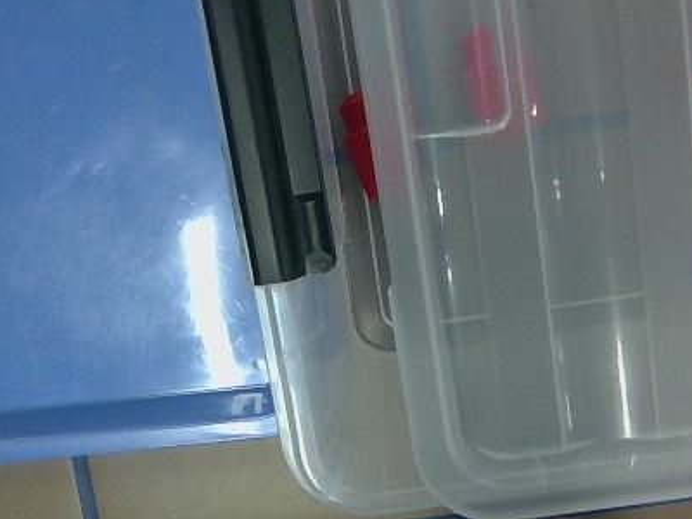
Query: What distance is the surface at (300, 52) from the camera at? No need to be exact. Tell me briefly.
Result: 30 cm, roughly.
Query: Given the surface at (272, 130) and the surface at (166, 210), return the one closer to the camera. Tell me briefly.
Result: Should be the surface at (272, 130).
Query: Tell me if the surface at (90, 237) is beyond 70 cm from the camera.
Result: no
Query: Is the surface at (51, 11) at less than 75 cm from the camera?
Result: yes
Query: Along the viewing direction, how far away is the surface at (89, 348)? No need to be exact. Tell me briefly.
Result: The depth is 49 cm.
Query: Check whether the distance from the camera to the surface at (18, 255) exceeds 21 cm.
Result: yes
